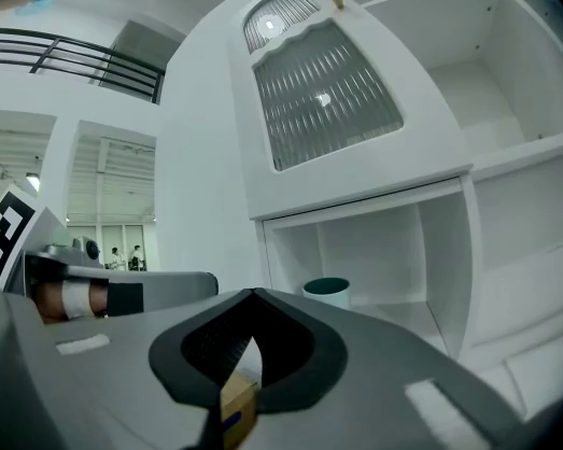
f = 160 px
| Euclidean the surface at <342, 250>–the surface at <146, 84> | 2.705 m. |
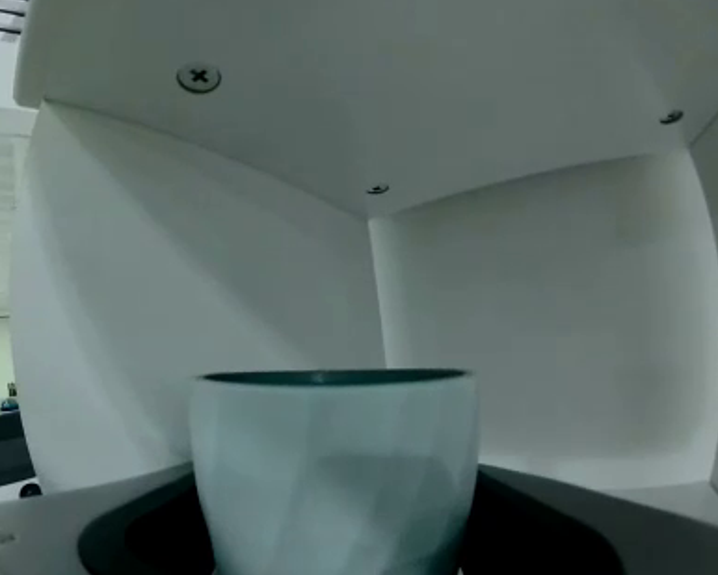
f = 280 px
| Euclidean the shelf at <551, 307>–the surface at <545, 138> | 0.108 m. |
